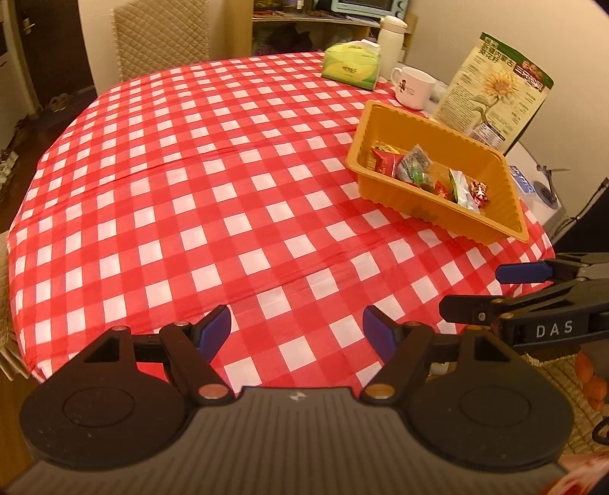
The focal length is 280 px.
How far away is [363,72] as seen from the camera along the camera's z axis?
57.6 centimetres

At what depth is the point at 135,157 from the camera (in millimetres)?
399

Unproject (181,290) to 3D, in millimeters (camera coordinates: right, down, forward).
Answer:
(-124, 52, 282)

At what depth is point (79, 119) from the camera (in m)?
0.469

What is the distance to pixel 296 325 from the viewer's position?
0.905ft

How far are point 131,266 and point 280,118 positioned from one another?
35.9 centimetres

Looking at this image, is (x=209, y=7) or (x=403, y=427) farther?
(x=209, y=7)

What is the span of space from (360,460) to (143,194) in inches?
15.70

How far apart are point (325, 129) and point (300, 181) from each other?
0.146 meters

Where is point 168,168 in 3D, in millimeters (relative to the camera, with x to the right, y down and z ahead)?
(-191, -107, 380)

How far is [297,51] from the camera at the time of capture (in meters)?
1.279

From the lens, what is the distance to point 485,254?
0.355 metres

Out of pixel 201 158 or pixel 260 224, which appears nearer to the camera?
pixel 260 224

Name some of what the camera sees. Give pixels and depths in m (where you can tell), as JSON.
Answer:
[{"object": "wooden shelf", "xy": [324, 20], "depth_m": 0.987}, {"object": "white thermos", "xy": [391, 36], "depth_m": 0.579}, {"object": "white mug", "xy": [414, 87], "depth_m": 0.537}, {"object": "round table", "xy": [198, 213], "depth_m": 0.344}, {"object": "tissue box", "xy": [350, 66], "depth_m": 0.574}, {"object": "toaster oven", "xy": [365, 5]}]

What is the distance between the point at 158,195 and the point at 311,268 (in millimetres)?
229

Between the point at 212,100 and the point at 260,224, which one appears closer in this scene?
the point at 260,224

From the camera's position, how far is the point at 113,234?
311 mm

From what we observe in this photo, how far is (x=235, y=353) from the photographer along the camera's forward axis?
0.253 m
